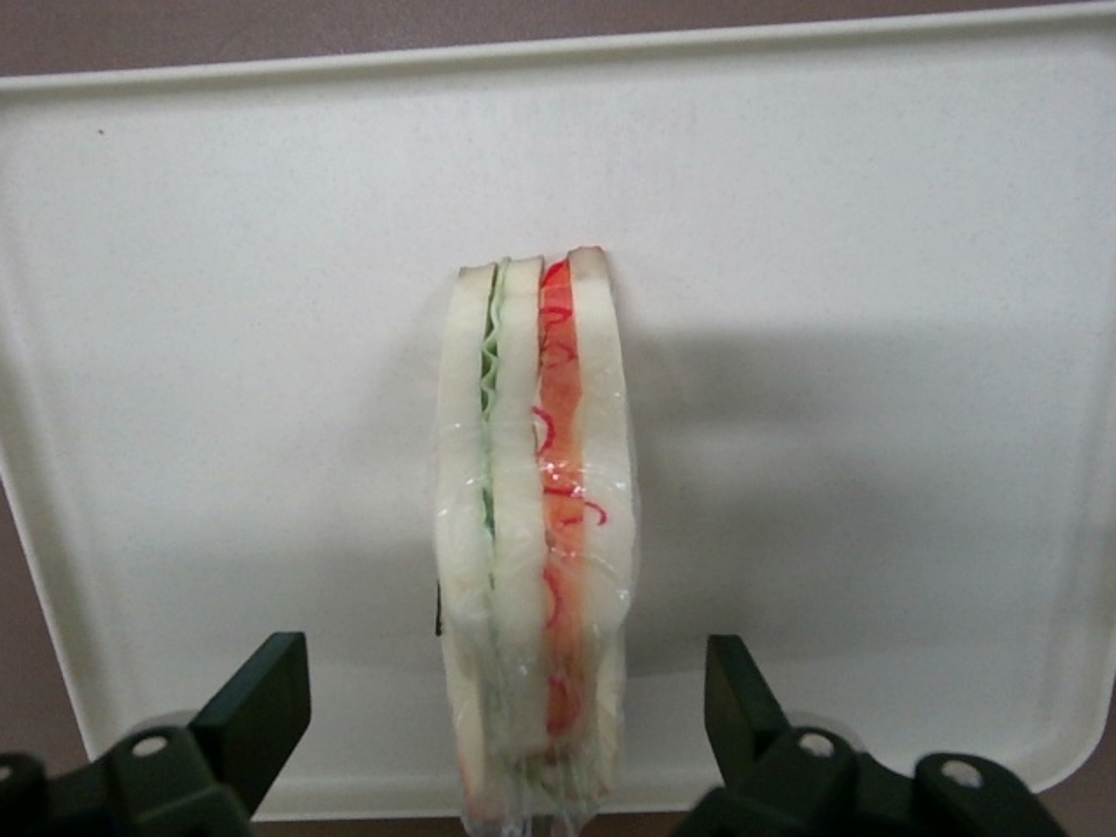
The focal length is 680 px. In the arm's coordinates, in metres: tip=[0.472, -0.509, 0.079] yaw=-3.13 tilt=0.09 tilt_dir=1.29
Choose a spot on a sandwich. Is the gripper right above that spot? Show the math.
Sandwich: at (539, 543)
Where the gripper would land: (512, 644)
Error right in the picture ≈ 0.007 m
Error up in the picture ≈ 0.025 m
Picture right, in the arm's axes = (cos(yaw), sin(yaw)) = (cos(-3.13), sin(-3.13)) = (-1.000, -0.012)
Picture up, in the arm's axes = (-sin(yaw), cos(yaw)) = (0.012, -1.000)
Move = error right × picture right + error up × picture up = 0.007 × (-1.000, -0.012) + 0.025 × (0.012, -1.000) = (-0.007, -0.025) m
Goal = tip + move = (0.472, -0.509) + (-0.007, -0.025) = (0.465, -0.534) m
Length of the move = √((-0.007)² + (-0.025)²) = 0.026 m
Lined up (within 0.02 m)? 0.026 ≥ 0.02, so no
